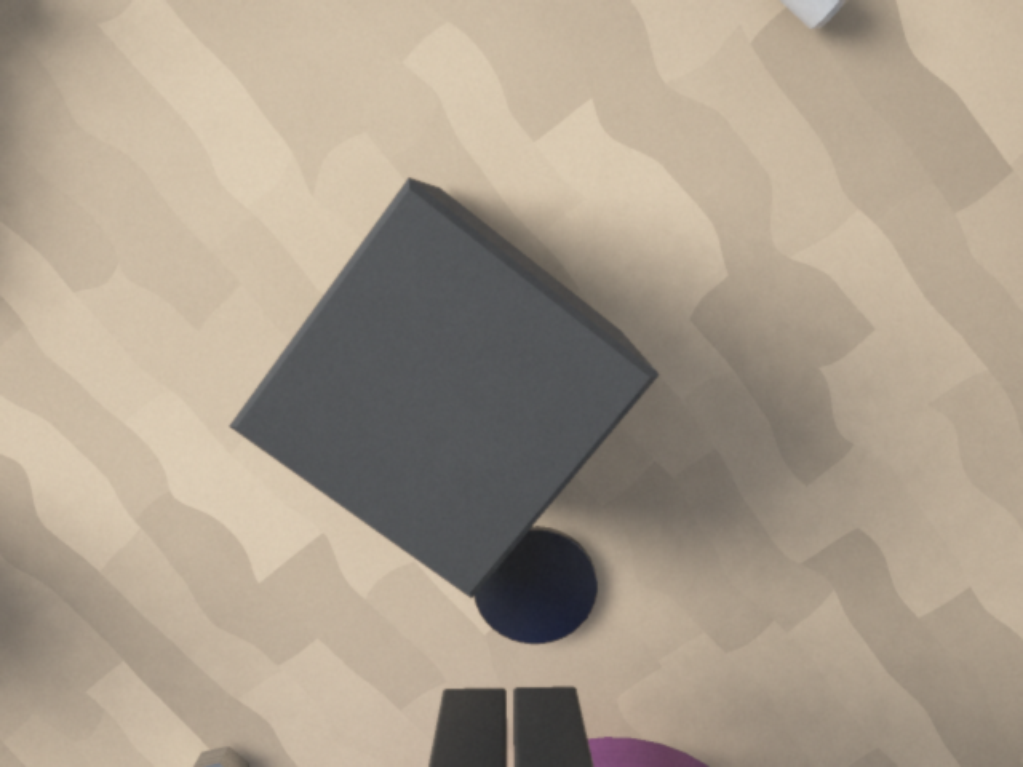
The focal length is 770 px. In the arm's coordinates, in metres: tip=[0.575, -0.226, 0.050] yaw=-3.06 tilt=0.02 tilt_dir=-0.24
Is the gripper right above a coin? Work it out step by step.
Coin: at (541, 588)
Spot straight below the gripper: (512, 636)
Error right in the picture ≈ 0.005 m
Error up in the picture ≈ 0.011 m
Picture right, in the arm's axes = (cos(yaw), sin(yaw)) = (cos(-3.06), sin(-3.06)) = (-0.997, -0.082)
Picture up, in the arm's axes = (-sin(yaw), cos(yaw)) = (0.082, -0.997)
Move = error right × picture right + error up × picture up = 0.005 × (-0.997, -0.082) + 0.011 × (0.082, -0.997) = (-0.004, -0.011) m
Target = tip + move = (0.575, -0.226) + (-0.004, -0.011) = (0.571, -0.237) m
Distance to move = √((-0.004)² + (-0.011)²) = 0.012 m
Lined up (within 0.02 m)? 0.012 < 0.02, so yes
